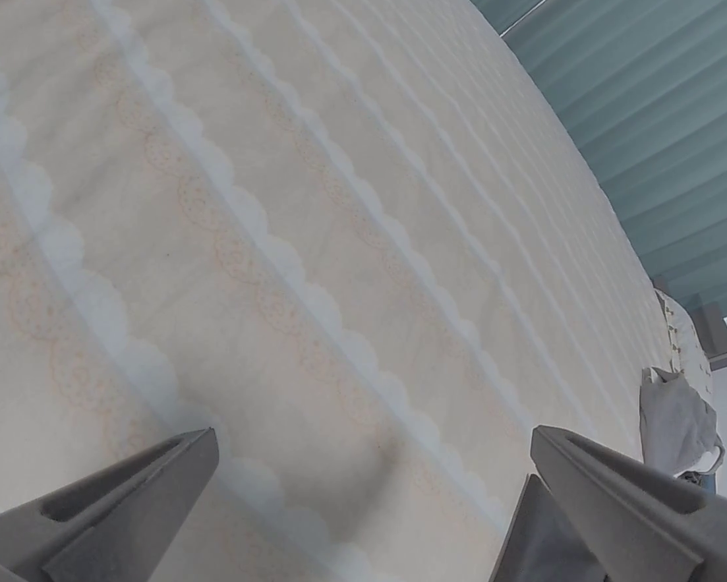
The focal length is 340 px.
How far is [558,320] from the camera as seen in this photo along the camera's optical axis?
1.080ft

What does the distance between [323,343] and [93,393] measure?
0.095m

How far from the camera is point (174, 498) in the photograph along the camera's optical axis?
7.0cm

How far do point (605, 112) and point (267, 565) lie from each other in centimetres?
164.6

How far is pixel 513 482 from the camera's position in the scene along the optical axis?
206 millimetres

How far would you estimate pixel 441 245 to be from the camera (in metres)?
0.238

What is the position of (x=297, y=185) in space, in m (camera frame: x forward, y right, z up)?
(0.175, -0.035, 0.056)

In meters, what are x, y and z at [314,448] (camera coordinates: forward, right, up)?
(0.136, -0.021, -0.066)

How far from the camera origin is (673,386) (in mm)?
439

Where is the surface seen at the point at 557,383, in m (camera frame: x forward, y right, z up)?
(0.285, 0.178, -0.087)

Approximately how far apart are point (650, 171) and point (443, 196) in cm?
148.0

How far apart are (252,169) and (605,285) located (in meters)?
0.619

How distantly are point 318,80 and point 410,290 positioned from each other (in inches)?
6.33

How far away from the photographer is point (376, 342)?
0.174 m

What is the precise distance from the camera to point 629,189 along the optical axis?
47.20 inches

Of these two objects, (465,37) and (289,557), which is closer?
(289,557)

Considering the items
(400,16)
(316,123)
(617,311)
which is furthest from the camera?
(617,311)

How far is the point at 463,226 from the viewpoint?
10.40 inches

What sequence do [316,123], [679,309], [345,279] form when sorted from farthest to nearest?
[679,309] > [316,123] > [345,279]

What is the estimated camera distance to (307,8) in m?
0.239

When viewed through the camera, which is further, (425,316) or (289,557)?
(425,316)

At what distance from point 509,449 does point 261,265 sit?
200 millimetres

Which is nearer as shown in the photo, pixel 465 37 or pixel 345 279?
pixel 345 279
